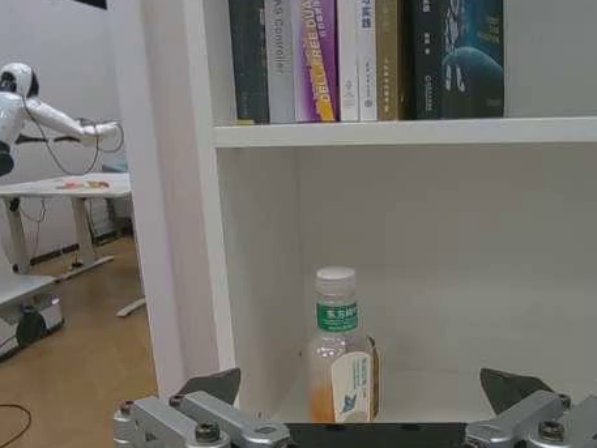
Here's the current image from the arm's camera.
The picture puts pixel 310,323 at a depth of seventy-four centimetres.
The camera is separated from the small bottle at 340,365 by forty-nine centimetres.
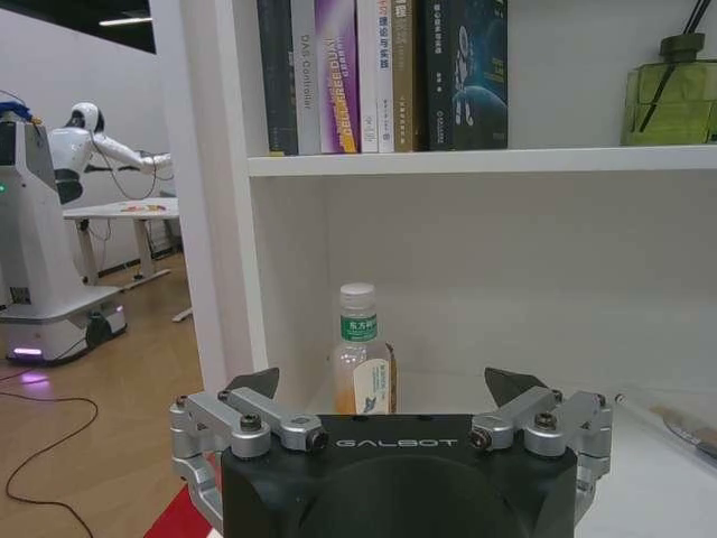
The picture puts pixel 185,221 at a depth of seventy-three centimetres.
The camera is separated from pixel 160,387 by two hundred nineteen centimetres.
